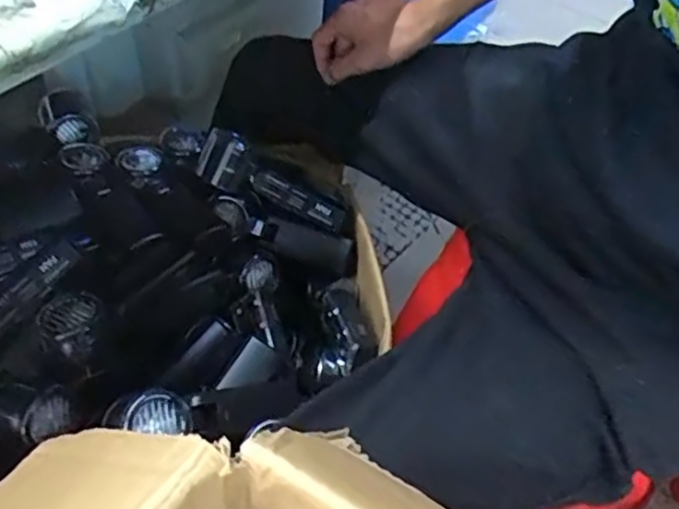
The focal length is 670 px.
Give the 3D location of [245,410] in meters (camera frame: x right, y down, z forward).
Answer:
(-0.079, 0.132, 0.563)

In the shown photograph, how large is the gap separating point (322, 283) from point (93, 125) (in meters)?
0.294

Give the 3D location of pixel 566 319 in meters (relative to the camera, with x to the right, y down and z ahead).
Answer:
(0.158, 0.045, 0.474)

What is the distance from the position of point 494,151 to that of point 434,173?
0.187 ft

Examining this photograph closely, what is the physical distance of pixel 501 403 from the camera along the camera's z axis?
0.452 meters

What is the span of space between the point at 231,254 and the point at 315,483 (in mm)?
491

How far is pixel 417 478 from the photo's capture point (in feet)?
1.386

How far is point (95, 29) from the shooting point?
0.361 metres

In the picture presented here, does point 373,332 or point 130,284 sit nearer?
point 130,284

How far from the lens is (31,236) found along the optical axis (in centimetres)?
62.3

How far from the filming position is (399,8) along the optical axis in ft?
1.982

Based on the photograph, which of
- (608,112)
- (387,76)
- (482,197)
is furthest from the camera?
(387,76)

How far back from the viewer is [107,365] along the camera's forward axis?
0.568 metres

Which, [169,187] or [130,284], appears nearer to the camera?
[130,284]

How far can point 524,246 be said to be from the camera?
1.689 ft

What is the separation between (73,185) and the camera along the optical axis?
66.5 cm

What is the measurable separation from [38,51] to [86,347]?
0.915ft

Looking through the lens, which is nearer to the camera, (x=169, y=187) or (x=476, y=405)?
(x=476, y=405)

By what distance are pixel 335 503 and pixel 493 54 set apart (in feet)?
1.590

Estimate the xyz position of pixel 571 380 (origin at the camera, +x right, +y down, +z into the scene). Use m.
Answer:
(0.154, 0.084, 0.454)

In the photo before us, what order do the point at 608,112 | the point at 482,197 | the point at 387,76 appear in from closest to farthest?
the point at 608,112 < the point at 482,197 < the point at 387,76

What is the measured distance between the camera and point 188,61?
83.0 cm

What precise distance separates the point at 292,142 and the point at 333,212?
0.453 feet
